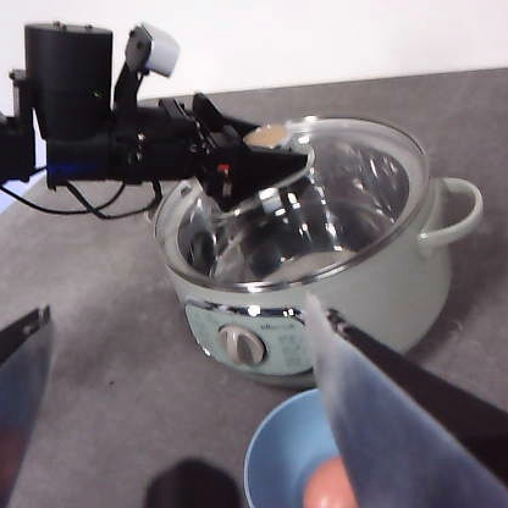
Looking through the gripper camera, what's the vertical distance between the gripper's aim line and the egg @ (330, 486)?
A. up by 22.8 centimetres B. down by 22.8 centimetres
B
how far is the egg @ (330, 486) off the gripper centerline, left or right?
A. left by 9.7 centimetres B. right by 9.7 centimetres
B
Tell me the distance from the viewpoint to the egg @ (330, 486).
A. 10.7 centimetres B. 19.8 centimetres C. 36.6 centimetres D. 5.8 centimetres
C
